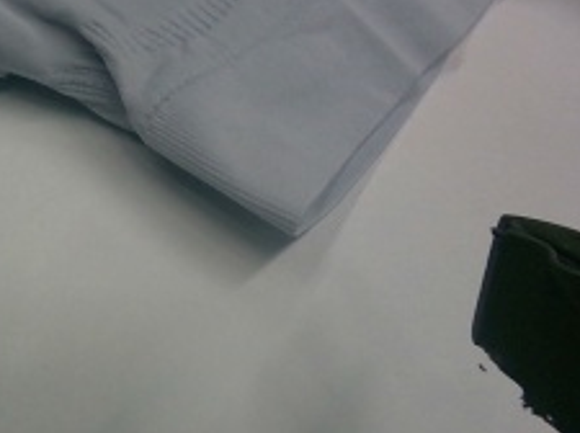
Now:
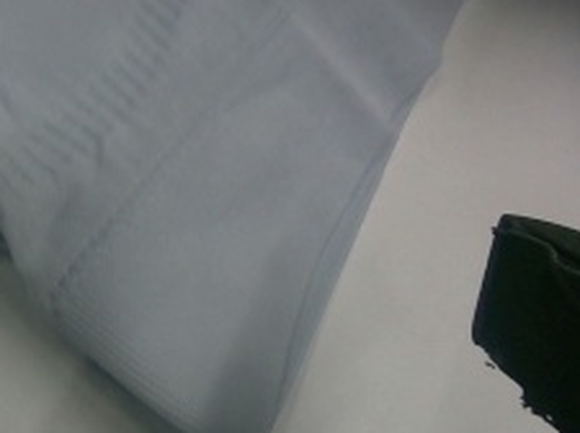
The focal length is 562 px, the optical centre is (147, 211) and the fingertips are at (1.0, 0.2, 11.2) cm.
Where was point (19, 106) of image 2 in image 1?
[128, 19]
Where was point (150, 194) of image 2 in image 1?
[222, 73]
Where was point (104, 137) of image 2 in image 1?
[188, 40]
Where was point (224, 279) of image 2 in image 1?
[276, 135]
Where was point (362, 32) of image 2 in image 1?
[392, 9]
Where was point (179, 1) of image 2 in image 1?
out of view
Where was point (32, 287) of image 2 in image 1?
[133, 111]
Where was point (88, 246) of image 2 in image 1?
[176, 88]
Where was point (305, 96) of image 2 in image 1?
[344, 42]
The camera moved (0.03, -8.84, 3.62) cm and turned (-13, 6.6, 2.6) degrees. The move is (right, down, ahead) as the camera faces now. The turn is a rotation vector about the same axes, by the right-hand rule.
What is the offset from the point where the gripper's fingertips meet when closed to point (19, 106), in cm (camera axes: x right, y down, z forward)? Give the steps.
Same point in image 1: (128, 19)
Lens distortion: small
Corrected for the turn = (128, 19) rotated by (13, -6.6, -2.6) degrees = (43, -139)
Parallax in y = -139 - 106 = -245 px
Pixels from centre = -139 - 211 = -350 px
Depth = (focal length * move down - pixels from centre * move ahead) / parallax = (562 * (-8.84) - (-350) * 3.62) / (-245) = (-4968.08 - (-1267)) / (-245) = -3701.08 / (-245) = 15.1 cm
Right of the camera = (x - centre x) * depth / focal length = (19 - 147) * 15.1 / 562 = -3.4 cm
Down from the camera = (y - centre y) * depth / focal length = (106 - 211) * 15.1 / 562 = -2.8 cm
From the fingertips = (right, down, depth) - fingertips = (-3.4, -2.8, 15.1) - (1.0, 0.2, 11.2) = (-4.4, -3.0, 3.9) cm
If I closed now, would that point be between the fingertips? no
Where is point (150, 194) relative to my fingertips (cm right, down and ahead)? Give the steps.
Same point in image 1: (222, 73)
Lens distortion: small
Corrected for the turn = (222, 73) rotated by (13, -6.6, -2.6) degrees = (150, -73)
Parallax in y = -73 - 194 = -267 px
Pixels from centre = -73 - 211 = -284 px
Depth = (focal length * move down - pixels from centre * move ahead) / parallax = (562 * (-8.84) - (-284) * 3.62) / (-267) = (-4968.08 - (-1028.08)) / (-267) = -3940 / (-267) = 14.8 cm
Right of the camera = (x - centre x) * depth / focal length = (150 - 147) * 14.8 / 562 = 0.1 cm
Down from the camera = (y - centre y) * depth / focal length = (194 - 211) * 14.8 / 562 = -0.4 cm
From the fingertips = (right, down, depth) - fingertips = (0.1, -0.4, 14.8) - (1.0, 0.2, 11.2) = (-0.9, -0.6, 3.6) cm
If I closed now, would that point be between the fingertips? no
